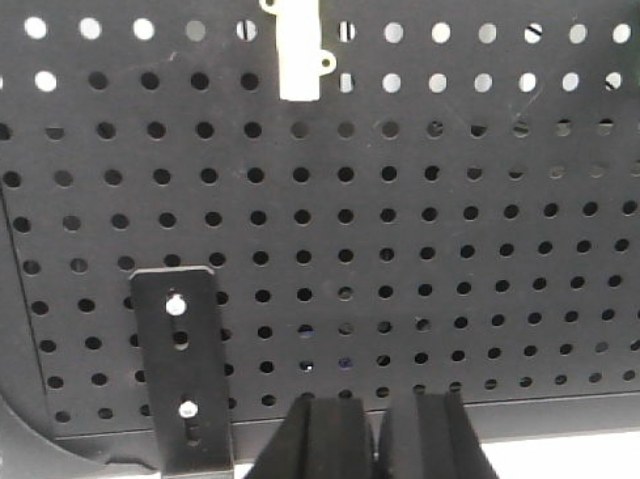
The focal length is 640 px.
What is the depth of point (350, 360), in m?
0.269
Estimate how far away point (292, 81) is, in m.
0.200
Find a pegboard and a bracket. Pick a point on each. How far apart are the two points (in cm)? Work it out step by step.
Pegboard: at (492, 221), depth ≈ 24.8 cm
Bracket: at (178, 319), depth ≈ 24.3 cm
Difference across the image ≈ 12.4 cm
Depth difference = 24.8 − 24.3 = 0.5 cm
Distance = √(difference across the image² + depth difference²) = √(12.4² + 0.5²) = 12.4 cm
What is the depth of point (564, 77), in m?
0.230
